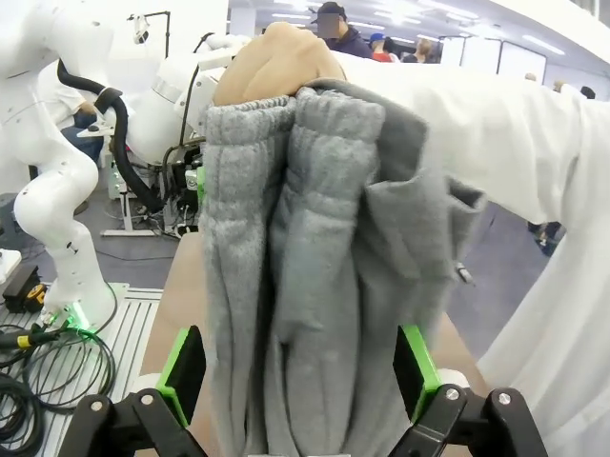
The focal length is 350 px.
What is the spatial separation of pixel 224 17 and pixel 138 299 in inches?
139.67

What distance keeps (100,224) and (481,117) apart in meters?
2.93

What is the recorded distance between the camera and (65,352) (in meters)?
0.63

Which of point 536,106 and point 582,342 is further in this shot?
point 582,342

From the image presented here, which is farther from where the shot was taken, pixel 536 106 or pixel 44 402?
pixel 44 402

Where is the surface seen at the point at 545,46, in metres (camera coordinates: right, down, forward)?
(3.811, -3.064, 3.884)

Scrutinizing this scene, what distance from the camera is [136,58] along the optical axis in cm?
211.4

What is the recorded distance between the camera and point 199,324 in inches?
23.85

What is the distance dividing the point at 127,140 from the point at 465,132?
434 mm

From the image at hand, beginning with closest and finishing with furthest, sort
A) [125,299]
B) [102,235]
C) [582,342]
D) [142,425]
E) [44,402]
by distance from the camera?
[142,425], [582,342], [44,402], [125,299], [102,235]

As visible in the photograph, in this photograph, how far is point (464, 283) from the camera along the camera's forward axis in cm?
220.4

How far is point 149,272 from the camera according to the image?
6.842ft

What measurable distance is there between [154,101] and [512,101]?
425 millimetres

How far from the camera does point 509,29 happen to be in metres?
3.89

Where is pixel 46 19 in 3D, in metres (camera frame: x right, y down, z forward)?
(-0.409, -0.348, 0.348)

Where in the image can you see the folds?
(315, 239)

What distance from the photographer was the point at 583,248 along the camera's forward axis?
1.100 feet

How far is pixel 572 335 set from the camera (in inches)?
14.13
